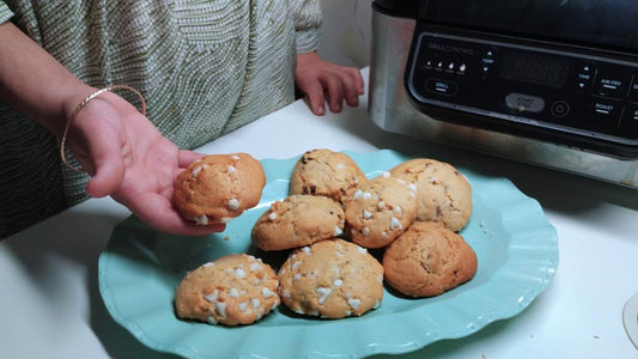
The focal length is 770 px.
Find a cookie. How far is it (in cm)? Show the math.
Location: (228, 291)
Opposite edges: (175, 300), (278, 283)
Size in the image = √((278 - 175)² + (300 - 283)²) = 104 px
Actual size ≈ 7.6 cm
Distance from the camera = focal length · actual size / size in the image = 770 · 7.6 / 104 = 56.3 cm
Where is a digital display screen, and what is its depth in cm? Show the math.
Location: (534, 68)
Opposite edges: (502, 64), (567, 73)
Size in the image = √((567 - 502)² + (73 - 64)²) = 66 px
Actual size ≈ 5.6 cm
Distance from the camera = focal length · actual size / size in the image = 770 · 5.6 / 66 = 65.3 cm
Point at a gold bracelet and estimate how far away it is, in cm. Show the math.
Location: (81, 107)
Opposite edges: (60, 150), (127, 85)
Size in the image = √((127 - 60)² + (150 - 85)²) = 93 px
Actual size ≈ 6.9 cm
Distance from the camera = focal length · actual size / size in the image = 770 · 6.9 / 93 = 57.1 cm
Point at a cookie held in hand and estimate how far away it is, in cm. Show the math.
Location: (219, 188)
Opposite edges: (175, 204), (262, 171)
Size in the image = √((262 - 175)² + (204 - 171)²) = 93 px
Actual size ≈ 7.1 cm
Distance from the camera = focal length · actual size / size in the image = 770 · 7.1 / 93 = 58.8 cm
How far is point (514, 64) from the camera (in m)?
0.658
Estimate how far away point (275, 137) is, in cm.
81.9
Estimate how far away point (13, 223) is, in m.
0.785
